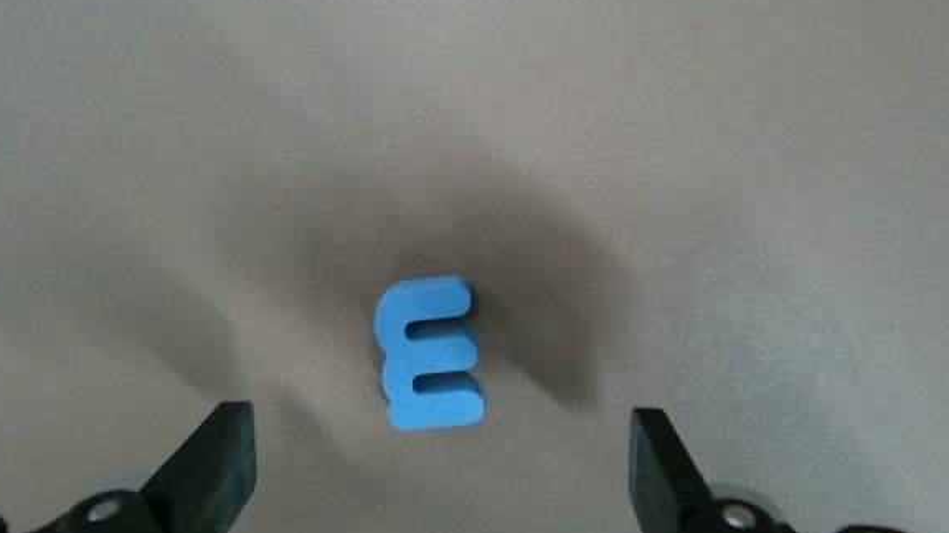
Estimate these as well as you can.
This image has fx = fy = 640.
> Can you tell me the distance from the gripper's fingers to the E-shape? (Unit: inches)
0.6 inches, roughly.
